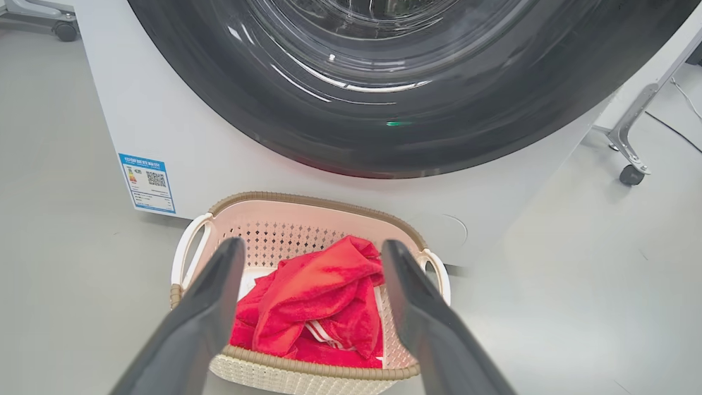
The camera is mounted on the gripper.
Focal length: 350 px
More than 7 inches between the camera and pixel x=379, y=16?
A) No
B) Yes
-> B) Yes
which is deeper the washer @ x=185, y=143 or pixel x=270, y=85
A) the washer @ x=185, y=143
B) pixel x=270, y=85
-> A) the washer @ x=185, y=143
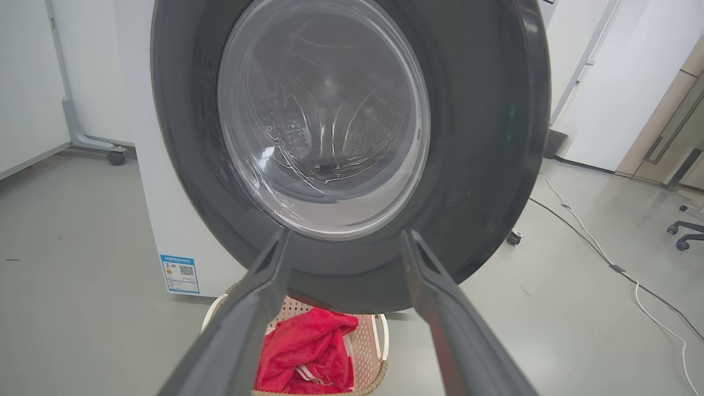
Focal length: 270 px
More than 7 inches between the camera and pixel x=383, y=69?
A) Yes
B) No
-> A) Yes
